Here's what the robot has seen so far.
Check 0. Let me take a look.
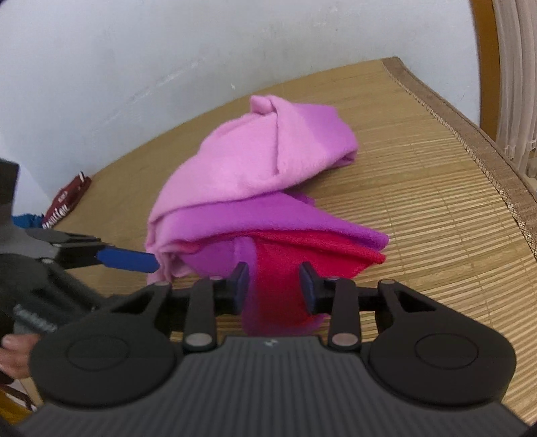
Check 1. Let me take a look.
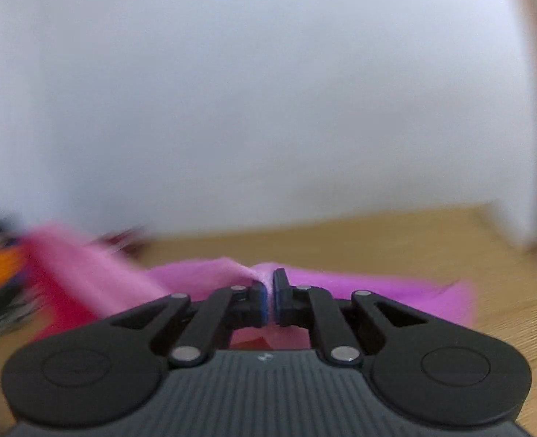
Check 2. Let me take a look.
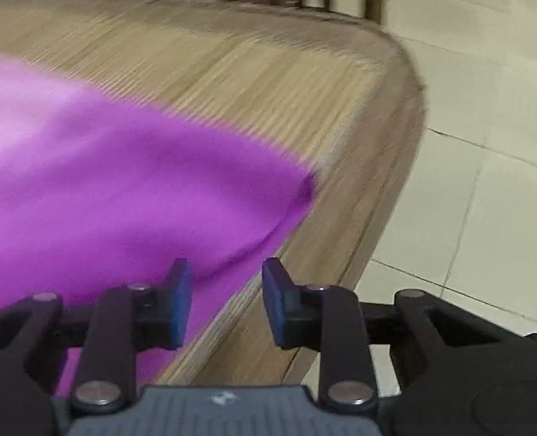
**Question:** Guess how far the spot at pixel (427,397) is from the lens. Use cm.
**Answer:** 6.0

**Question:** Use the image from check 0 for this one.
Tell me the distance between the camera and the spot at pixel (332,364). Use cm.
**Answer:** 5.2

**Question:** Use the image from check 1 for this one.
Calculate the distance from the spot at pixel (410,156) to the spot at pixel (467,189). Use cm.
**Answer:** 23.7

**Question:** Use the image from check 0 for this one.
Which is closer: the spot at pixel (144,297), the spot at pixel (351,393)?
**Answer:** spot at pixel (351,393)

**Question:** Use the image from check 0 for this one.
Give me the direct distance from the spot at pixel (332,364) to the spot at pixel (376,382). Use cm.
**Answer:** 1.2

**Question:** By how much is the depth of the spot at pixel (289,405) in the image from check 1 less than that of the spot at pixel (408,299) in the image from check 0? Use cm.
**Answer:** 4.0

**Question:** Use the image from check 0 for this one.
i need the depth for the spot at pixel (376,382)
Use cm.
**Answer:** 4.6

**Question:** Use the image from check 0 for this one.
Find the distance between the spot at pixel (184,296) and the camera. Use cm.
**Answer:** 9.1

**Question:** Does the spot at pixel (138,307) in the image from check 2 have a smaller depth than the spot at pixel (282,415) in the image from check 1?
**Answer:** no

